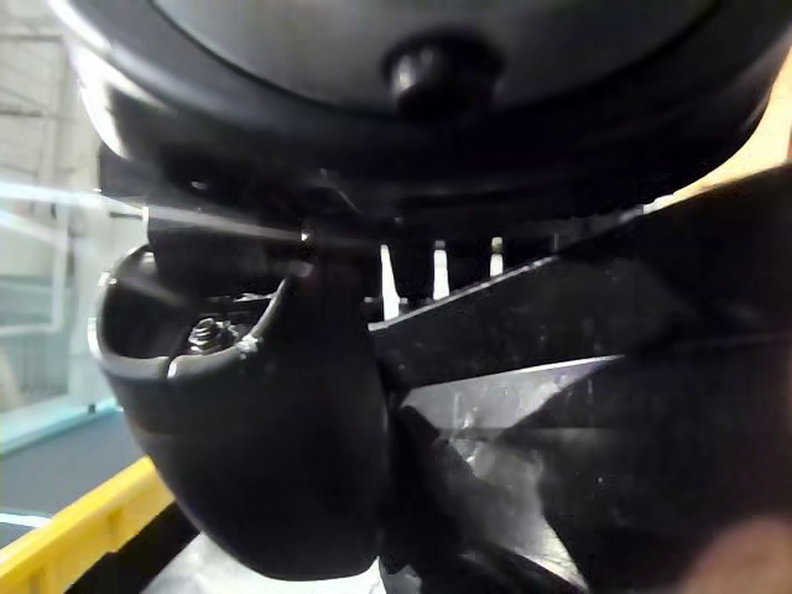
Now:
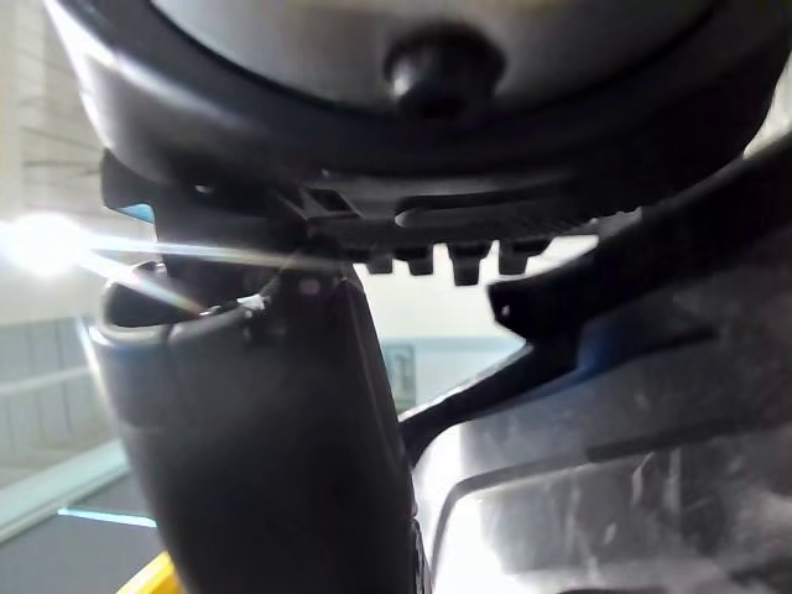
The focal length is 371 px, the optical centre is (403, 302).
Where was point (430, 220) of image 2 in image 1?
on the gripper
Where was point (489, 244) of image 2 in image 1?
on the gripper
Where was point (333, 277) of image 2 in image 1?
on the gripper
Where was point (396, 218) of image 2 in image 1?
on the gripper
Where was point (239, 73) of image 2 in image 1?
on the gripper
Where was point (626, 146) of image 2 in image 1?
on the gripper
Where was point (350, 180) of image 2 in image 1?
on the gripper
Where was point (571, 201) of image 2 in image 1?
on the gripper
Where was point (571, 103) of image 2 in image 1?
on the gripper
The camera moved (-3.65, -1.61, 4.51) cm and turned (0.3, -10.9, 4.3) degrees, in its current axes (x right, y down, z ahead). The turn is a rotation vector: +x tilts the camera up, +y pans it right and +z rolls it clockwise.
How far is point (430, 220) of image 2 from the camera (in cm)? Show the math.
In image 1: it moves with the camera, so can't triangulate
Depth by eye ≈ 7.3 cm
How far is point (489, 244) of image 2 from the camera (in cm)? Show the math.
In image 1: it moves with the camera, so can't triangulate
Depth by eye ≈ 8.7 cm
